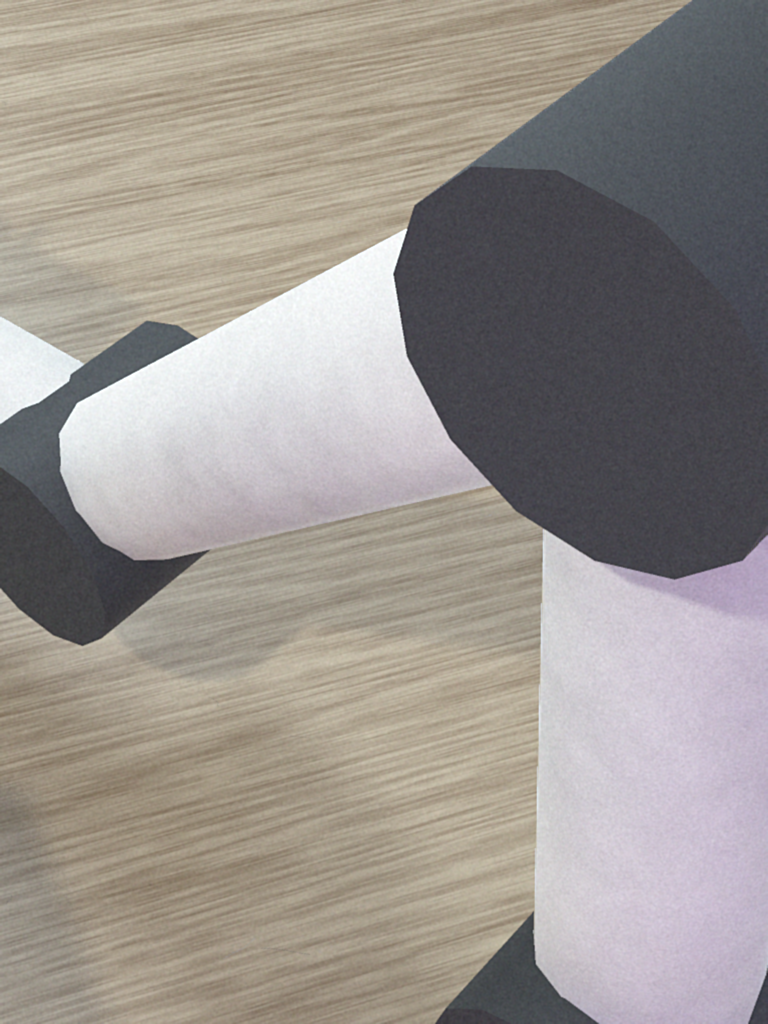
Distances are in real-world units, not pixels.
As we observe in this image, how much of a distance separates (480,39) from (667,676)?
2.182ft

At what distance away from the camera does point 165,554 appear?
1.818 ft

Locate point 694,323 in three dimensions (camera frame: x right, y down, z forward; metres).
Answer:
(0.044, -0.026, 0.261)

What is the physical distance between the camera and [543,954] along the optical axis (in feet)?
1.45

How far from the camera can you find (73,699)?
0.67 m

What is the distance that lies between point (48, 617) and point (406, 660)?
0.14 metres

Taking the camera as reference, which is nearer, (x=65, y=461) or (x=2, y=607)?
(x=65, y=461)

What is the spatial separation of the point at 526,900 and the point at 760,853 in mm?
237

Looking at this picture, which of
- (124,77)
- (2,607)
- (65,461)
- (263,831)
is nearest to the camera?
(65,461)

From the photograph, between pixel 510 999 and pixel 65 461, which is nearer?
pixel 510 999

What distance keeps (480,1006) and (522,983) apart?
0.038 ft

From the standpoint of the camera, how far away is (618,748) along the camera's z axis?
36.0 cm

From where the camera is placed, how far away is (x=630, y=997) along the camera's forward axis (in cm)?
42.1

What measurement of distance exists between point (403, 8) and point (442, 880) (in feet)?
1.69

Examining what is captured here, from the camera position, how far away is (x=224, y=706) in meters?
0.67

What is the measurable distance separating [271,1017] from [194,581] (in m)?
0.18

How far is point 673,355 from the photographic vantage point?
26.8 centimetres

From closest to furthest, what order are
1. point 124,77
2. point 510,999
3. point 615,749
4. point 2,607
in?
point 615,749, point 510,999, point 2,607, point 124,77

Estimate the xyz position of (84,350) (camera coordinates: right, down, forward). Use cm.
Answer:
(-12.7, -6.9, 78.9)

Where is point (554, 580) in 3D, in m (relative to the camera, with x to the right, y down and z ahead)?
(0.032, 0.013, 0.349)

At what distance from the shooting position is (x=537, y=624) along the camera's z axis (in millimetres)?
695

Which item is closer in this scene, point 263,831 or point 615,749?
point 615,749

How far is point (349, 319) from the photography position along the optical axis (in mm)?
373
